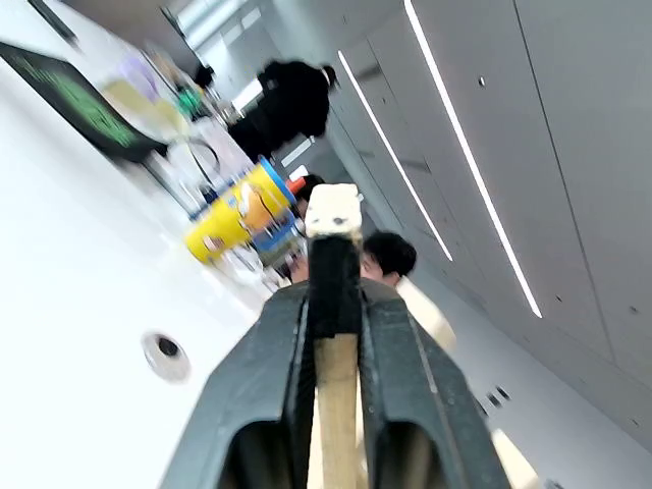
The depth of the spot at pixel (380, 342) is 6cm.
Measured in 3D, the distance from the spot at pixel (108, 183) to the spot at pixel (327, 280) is 53cm.
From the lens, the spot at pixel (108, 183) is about 46cm away.
